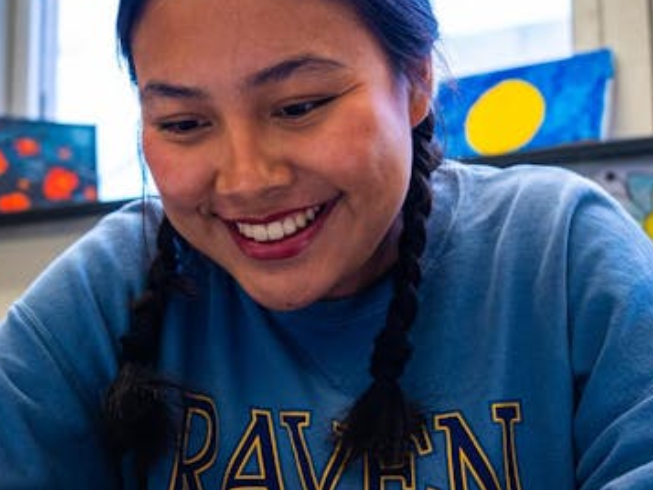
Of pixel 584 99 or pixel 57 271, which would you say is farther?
pixel 584 99

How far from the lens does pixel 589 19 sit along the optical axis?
199 cm

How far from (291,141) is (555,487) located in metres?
0.31

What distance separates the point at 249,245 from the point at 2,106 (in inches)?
67.1

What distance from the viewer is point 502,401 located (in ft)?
3.02

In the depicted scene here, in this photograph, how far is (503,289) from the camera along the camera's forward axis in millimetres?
950

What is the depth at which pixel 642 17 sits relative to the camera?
1.95m

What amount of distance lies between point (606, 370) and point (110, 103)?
1708 mm

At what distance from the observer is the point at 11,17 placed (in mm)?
2572

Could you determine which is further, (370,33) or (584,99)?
(584,99)

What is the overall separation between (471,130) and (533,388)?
1081 mm

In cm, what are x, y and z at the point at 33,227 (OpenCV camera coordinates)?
(-52, -3, 221)

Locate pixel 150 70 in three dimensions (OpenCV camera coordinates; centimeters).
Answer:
(-13, -13, 95)

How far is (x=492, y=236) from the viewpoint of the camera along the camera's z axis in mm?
1002

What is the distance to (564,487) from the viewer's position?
0.90m

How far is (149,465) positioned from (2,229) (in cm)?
134

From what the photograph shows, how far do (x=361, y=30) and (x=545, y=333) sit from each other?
0.86 feet

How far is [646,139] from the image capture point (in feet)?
5.64

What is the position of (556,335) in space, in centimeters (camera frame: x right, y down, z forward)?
(17, 7, 91)

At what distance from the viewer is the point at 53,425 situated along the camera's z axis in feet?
3.08
